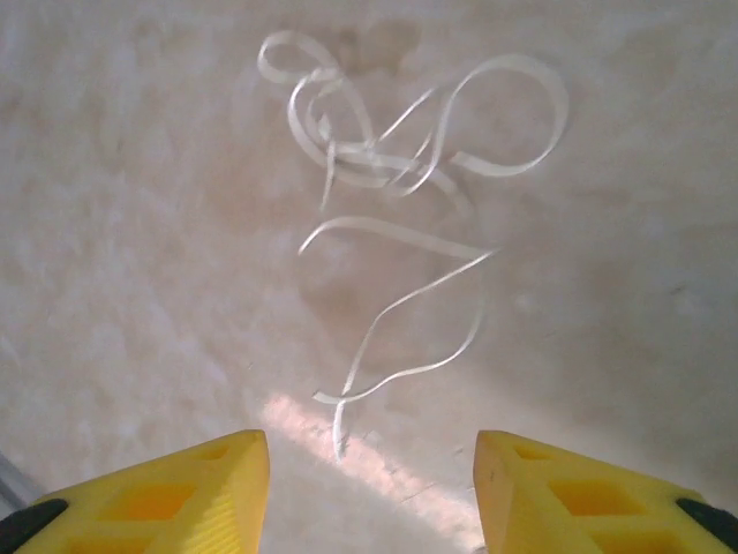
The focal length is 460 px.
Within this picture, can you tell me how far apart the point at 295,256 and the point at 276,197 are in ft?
0.10

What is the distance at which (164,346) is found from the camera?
22.7cm

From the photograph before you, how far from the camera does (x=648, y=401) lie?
5.93 inches

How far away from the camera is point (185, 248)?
0.23 meters

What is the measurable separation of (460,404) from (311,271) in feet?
0.28

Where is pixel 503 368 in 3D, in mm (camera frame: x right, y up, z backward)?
(50, -32, -168)

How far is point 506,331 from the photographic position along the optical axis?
0.17 m

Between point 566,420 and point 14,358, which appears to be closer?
point 566,420

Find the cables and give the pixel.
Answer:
[392,173]

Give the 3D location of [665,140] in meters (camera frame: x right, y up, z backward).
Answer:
(0.103, 0.049, -0.156)

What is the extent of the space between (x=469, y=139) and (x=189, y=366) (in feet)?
0.54

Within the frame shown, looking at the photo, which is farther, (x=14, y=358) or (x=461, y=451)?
(x=14, y=358)

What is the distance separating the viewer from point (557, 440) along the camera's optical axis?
15.9 centimetres

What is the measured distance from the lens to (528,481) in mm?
69

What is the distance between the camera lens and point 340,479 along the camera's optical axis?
187mm

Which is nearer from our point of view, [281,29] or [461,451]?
[461,451]

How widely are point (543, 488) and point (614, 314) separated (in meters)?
0.11

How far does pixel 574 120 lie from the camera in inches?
6.59
